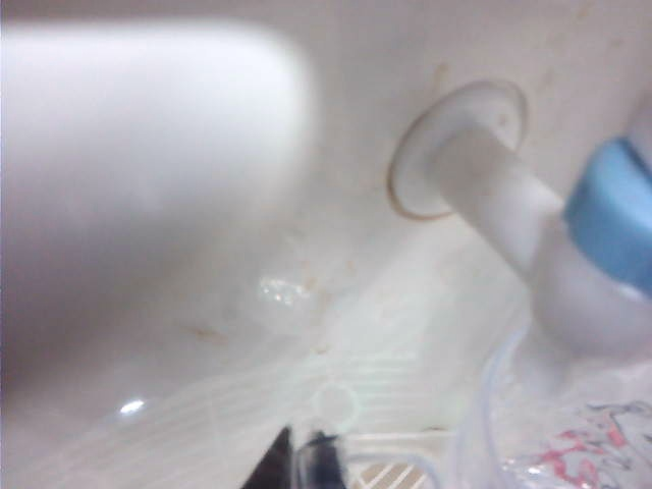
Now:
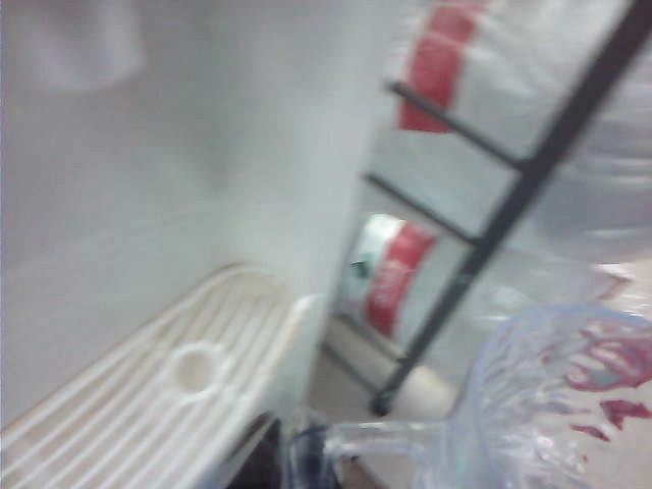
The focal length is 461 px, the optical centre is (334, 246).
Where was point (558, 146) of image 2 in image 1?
out of view
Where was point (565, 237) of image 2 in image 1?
out of view
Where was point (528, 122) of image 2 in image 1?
out of view
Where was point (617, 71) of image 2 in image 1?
out of view
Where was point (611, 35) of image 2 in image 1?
out of view
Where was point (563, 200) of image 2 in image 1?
out of view
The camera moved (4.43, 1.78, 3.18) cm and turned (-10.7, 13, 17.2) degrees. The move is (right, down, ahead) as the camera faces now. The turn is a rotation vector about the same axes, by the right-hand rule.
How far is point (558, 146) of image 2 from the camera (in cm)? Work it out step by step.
In image 1: out of view, so can't triangulate
Depth: about 29.1 cm
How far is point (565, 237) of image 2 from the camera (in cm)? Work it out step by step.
In image 1: out of view, so can't triangulate
Depth: about 39.4 cm
